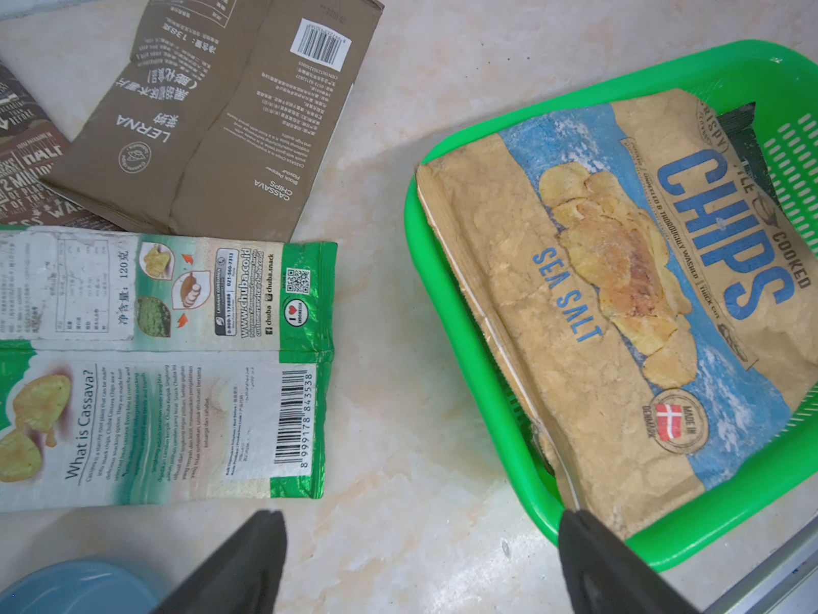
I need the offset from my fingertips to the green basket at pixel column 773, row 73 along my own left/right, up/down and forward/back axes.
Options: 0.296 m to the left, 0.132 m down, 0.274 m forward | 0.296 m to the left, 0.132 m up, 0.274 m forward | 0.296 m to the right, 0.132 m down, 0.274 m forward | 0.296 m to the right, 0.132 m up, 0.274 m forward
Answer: 0.296 m to the right, 0.132 m up, 0.274 m forward
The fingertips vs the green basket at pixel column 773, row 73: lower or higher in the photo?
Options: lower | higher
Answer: lower
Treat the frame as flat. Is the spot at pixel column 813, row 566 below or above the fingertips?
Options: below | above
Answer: below
